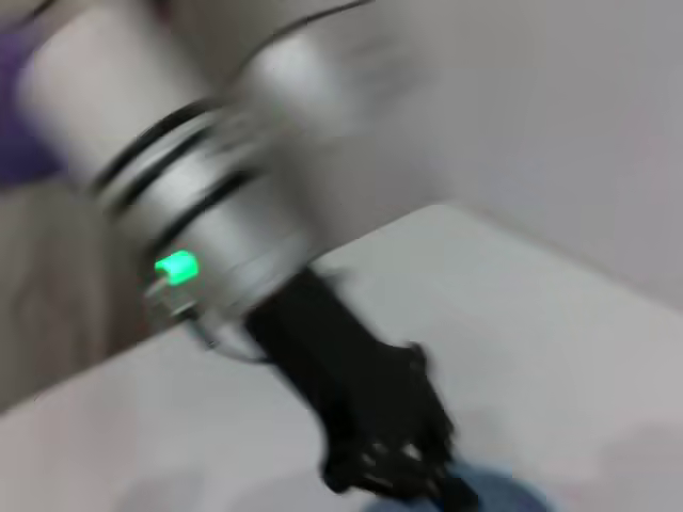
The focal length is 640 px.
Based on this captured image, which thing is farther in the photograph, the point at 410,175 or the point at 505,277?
the point at 410,175

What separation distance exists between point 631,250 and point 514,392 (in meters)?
0.174

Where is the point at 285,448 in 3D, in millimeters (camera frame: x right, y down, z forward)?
(-50, 150, 509)

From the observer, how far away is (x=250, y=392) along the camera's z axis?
581 mm

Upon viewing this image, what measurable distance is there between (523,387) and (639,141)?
0.208m

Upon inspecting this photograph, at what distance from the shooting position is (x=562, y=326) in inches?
21.27

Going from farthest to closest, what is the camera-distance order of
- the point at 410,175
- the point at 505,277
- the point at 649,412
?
the point at 410,175, the point at 505,277, the point at 649,412

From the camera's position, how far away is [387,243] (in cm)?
74.8

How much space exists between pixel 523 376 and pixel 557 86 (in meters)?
0.245

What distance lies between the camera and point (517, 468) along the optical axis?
432 millimetres

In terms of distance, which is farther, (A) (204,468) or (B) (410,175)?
(B) (410,175)

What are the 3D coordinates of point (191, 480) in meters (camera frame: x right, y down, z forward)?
(-0.123, 0.175, 0.510)

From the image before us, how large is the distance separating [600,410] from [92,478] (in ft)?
1.337

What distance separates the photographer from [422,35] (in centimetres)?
70.4

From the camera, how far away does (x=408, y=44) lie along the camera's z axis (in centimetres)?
70.9

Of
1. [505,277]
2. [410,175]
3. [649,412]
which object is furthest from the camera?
[410,175]

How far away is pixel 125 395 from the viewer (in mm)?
633

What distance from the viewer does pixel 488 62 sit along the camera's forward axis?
0.624 metres

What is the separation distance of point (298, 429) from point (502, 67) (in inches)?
14.81

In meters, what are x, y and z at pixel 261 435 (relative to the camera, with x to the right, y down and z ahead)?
(-0.071, 0.146, 0.529)

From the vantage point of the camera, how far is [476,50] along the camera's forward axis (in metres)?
0.632

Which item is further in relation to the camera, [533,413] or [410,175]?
[410,175]

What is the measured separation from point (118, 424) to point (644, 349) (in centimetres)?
45.4
